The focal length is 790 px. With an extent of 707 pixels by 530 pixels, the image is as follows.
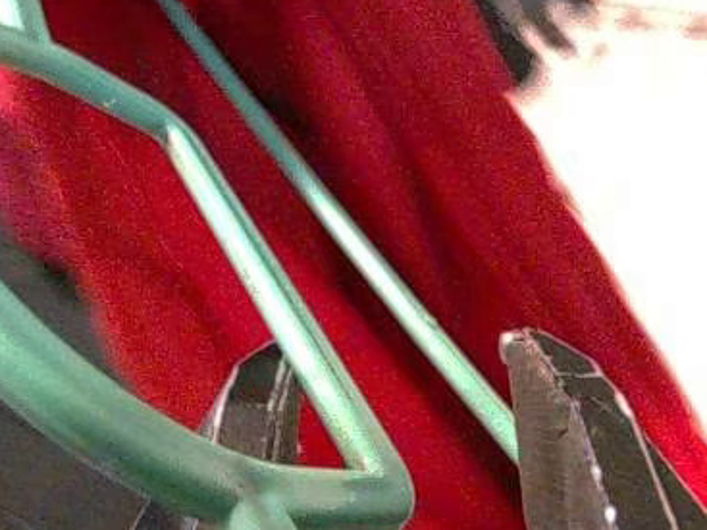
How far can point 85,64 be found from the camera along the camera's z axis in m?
0.108

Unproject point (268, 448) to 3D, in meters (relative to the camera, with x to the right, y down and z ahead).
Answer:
(-0.009, 0.019, 0.082)

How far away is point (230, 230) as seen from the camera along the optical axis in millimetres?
114

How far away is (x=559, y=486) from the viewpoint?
3.34 inches

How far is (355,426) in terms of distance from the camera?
9.9 centimetres

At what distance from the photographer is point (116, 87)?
111mm

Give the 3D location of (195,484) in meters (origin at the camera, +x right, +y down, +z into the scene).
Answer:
(-0.014, 0.019, 0.068)

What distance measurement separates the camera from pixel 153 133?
0.378 feet

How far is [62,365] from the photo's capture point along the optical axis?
0.207 ft

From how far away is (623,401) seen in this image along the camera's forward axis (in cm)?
8.6

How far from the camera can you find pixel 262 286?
0.113 m

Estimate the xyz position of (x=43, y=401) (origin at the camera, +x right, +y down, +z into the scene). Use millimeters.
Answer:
(-25, 11, 62)
